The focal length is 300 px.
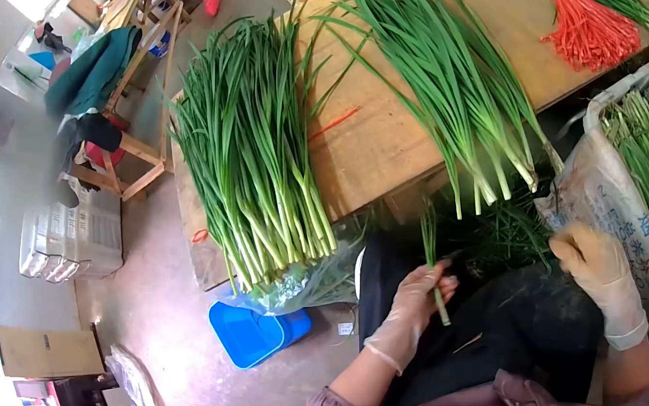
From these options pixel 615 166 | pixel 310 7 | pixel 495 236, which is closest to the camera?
pixel 615 166

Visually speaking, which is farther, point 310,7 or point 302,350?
point 302,350

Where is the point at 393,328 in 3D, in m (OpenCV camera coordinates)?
(0.091, 0.172, 0.372)

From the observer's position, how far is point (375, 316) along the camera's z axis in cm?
49.7

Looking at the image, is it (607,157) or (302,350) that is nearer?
(607,157)

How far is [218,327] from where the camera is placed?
849 mm

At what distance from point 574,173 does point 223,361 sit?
1.299 m

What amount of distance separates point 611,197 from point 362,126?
431 millimetres

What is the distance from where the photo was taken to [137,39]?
944 mm

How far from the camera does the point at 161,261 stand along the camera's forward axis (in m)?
1.274

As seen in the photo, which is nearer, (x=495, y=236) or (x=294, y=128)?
(x=294, y=128)

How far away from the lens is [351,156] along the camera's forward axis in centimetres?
39.9

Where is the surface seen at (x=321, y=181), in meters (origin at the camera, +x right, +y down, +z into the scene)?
(-0.004, -0.029, 0.408)

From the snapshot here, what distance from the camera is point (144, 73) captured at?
1760 millimetres

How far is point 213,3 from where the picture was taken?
1641mm

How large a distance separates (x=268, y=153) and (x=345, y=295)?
1.587 ft

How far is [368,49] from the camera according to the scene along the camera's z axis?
0.434 meters

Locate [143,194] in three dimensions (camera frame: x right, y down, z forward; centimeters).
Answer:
(-101.5, -4.2, 144.1)

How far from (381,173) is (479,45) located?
0.823ft

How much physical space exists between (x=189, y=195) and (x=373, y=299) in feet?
1.241

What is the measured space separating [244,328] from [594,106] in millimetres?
1133

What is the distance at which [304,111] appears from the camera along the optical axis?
16.58 inches

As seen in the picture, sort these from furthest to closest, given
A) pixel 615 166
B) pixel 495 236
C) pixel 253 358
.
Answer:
pixel 253 358, pixel 495 236, pixel 615 166
